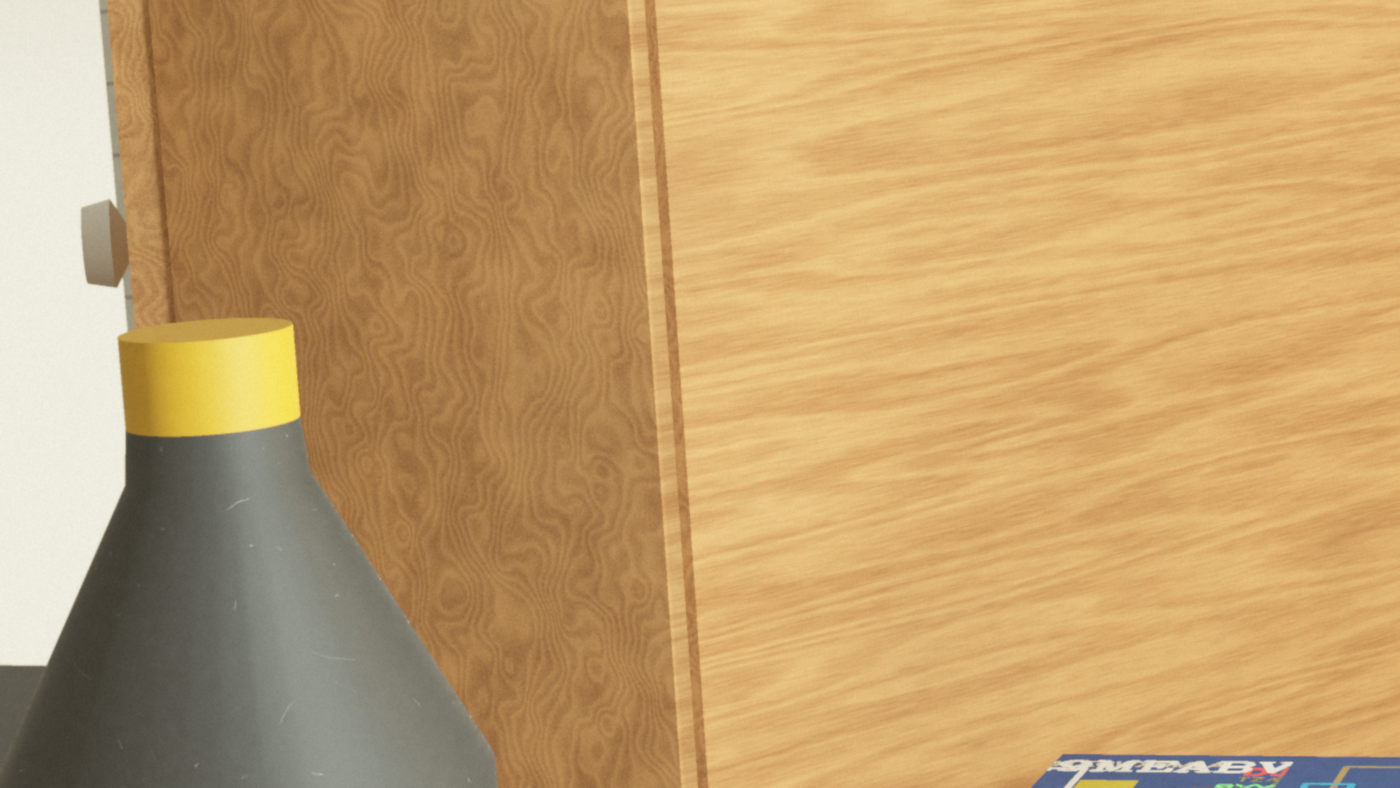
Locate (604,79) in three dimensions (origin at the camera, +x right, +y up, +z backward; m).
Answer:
(-0.021, 0.069, -0.910)

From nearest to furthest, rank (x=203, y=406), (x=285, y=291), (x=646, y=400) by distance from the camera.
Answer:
(x=203, y=406) → (x=646, y=400) → (x=285, y=291)

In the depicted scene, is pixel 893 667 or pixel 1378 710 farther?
pixel 1378 710

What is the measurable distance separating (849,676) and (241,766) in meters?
0.291

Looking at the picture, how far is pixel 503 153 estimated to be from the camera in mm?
939

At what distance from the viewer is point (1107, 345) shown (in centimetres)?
100.9

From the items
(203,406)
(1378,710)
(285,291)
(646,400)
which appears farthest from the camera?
(1378,710)

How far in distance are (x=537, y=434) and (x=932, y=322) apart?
97 millimetres

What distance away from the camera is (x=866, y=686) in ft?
3.147

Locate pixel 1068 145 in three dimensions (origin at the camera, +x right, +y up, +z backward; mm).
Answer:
(88, 59, -995)

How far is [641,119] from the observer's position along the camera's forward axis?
2.973 ft

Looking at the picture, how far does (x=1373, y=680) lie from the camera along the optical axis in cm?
108.7

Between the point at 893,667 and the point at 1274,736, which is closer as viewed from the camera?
the point at 893,667

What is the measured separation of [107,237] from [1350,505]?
410mm

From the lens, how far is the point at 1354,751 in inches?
42.66

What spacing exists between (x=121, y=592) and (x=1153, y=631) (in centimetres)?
38.7

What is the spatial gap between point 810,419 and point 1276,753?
191mm

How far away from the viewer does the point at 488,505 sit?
3.156 ft

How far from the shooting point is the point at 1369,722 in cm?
108.7

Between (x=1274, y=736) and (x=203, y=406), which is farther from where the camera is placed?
(x=1274, y=736)

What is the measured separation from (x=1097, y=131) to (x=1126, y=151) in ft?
0.038

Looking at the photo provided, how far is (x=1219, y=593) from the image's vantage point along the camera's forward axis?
3.421ft

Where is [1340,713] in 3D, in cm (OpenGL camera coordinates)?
(16.6, -8.3, -107.9)
